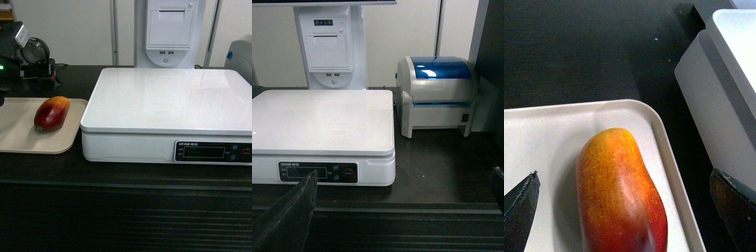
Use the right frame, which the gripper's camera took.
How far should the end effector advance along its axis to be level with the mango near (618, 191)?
0.017 m
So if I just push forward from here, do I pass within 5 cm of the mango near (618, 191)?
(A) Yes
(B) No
A
